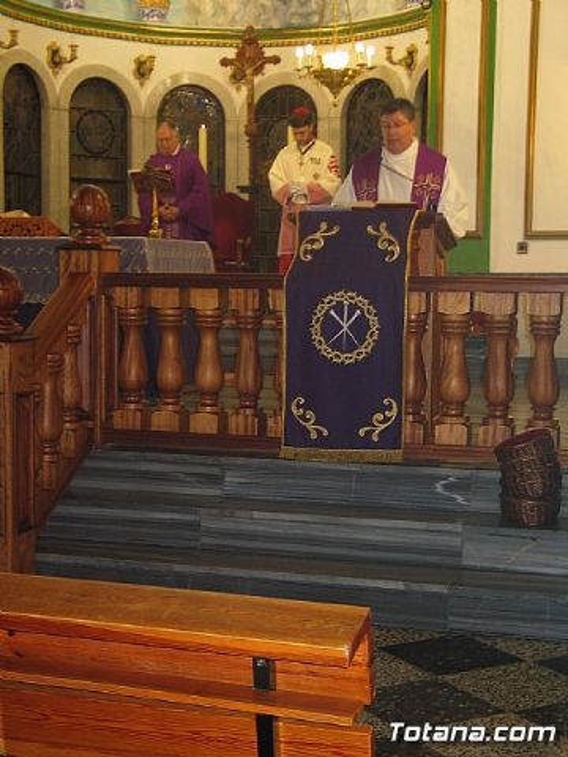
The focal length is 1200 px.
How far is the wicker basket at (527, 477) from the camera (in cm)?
480.9
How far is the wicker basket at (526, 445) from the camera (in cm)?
480.1
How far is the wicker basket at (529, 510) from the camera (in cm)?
480.5
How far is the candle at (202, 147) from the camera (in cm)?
971.1
